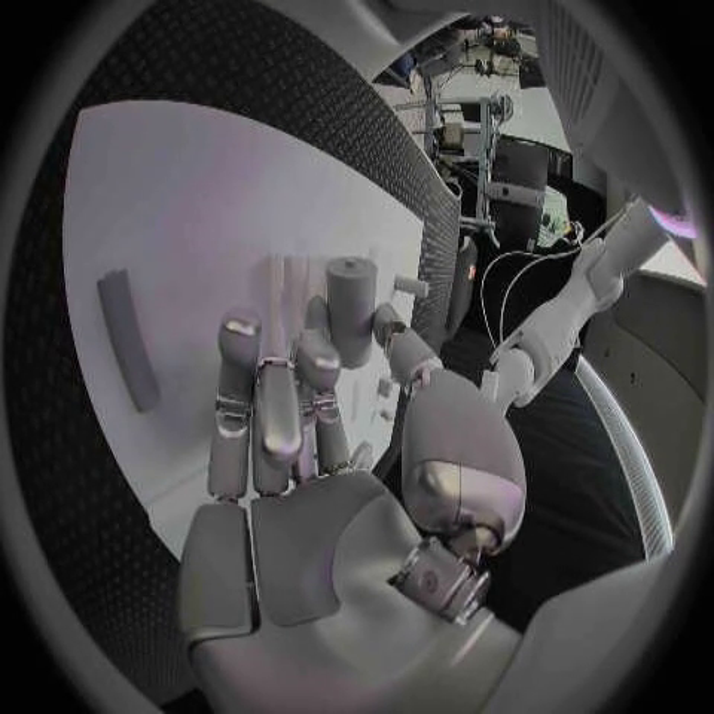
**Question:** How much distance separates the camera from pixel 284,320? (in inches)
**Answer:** About 5.1 in.

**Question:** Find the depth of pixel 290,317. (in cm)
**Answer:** Around 13.3 cm.

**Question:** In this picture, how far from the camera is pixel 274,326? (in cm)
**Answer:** The depth is 12.6 cm.

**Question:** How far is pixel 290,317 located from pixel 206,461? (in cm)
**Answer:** About 9.9 cm.

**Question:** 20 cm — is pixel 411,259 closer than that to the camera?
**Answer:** no

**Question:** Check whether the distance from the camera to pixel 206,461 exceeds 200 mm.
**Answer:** no

